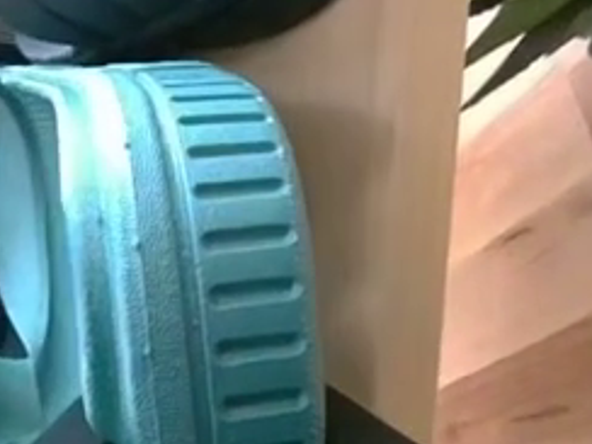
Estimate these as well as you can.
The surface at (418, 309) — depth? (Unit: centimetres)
About 12.9 cm.

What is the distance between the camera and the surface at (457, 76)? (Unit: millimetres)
Its depth is about 134 mm.

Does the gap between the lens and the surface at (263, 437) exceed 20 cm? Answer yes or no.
no

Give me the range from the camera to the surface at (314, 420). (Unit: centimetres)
Its depth is about 8.3 cm.

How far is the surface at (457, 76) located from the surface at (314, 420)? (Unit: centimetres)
roughly 7.0 cm

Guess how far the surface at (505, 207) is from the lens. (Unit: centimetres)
Close to 32.6 cm.

